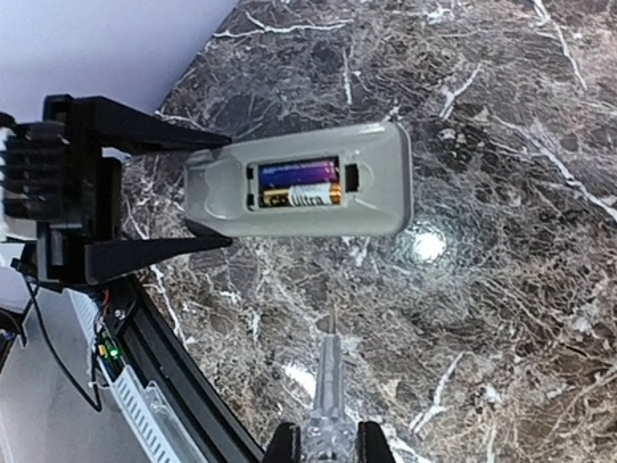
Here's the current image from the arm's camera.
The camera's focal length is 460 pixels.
depth at the remote control seen at [300, 181]: 0.20 m
depth at point [210, 459]: 0.41 m
depth at point [580, 342]: 0.27 m
depth at point [187, 406]: 0.45 m
